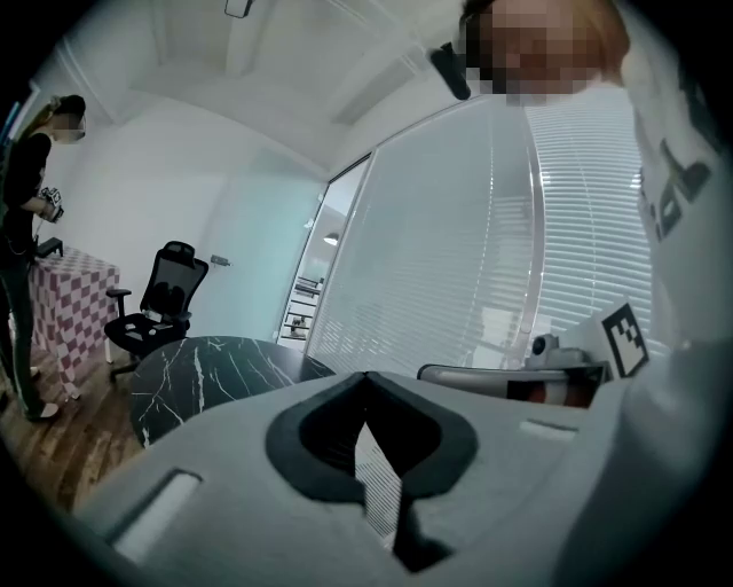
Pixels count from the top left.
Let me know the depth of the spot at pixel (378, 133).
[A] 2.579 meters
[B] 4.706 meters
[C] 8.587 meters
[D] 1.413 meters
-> [D]
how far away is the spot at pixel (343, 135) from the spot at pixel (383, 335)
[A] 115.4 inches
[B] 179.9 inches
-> [A]
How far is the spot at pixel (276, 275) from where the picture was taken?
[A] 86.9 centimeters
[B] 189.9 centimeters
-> [B]
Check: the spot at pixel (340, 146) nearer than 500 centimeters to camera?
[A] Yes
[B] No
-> [A]
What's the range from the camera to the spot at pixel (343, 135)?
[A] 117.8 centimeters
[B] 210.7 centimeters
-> [B]
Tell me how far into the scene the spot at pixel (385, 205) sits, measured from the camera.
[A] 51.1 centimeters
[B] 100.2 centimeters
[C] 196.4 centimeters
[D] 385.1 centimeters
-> [B]
